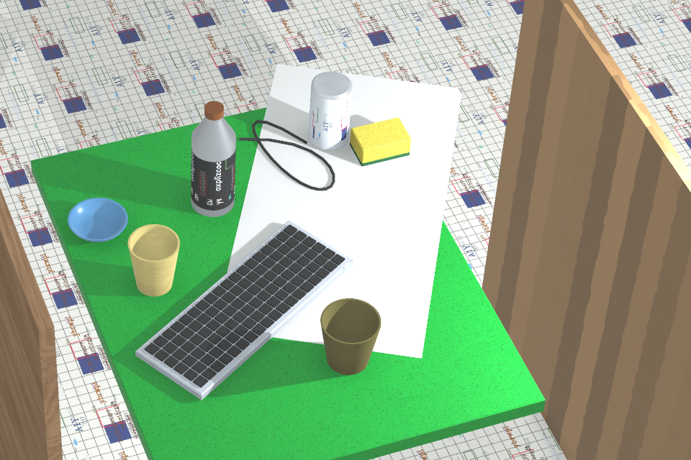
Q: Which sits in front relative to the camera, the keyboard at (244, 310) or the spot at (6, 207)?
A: The spot at (6, 207).
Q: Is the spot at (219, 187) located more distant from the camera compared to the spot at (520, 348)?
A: No.
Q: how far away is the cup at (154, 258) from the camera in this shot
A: 3.36 metres.
